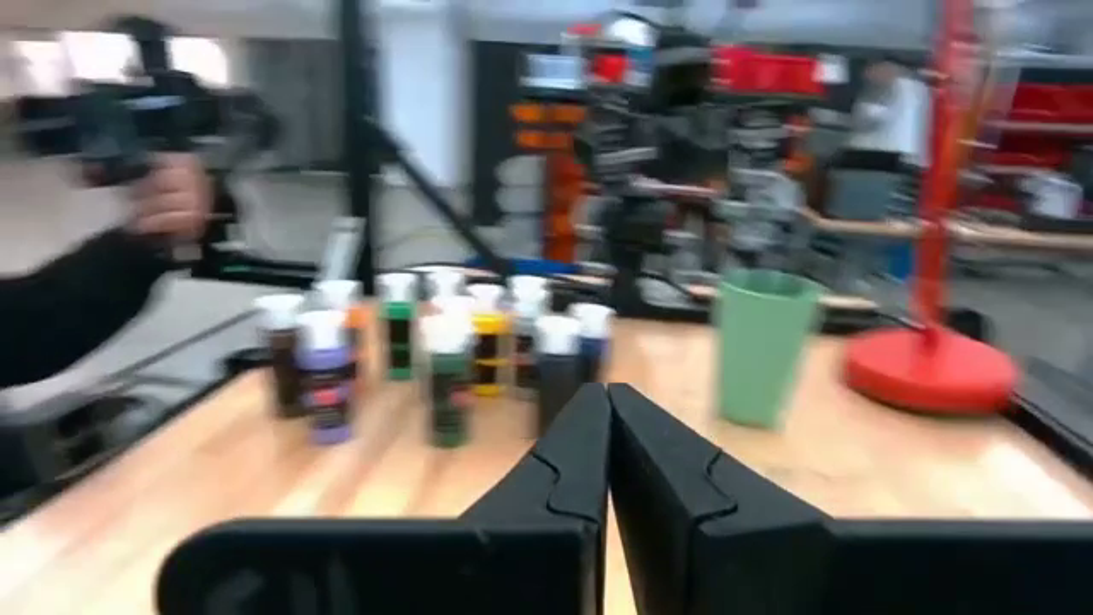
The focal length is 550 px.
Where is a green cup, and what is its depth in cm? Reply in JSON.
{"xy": [769, 299], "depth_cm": 43.0}
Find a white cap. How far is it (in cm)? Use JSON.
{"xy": [279, 306], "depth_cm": 43.0}
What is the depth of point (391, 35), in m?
4.40
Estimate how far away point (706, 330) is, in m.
0.70
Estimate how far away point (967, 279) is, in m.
4.06
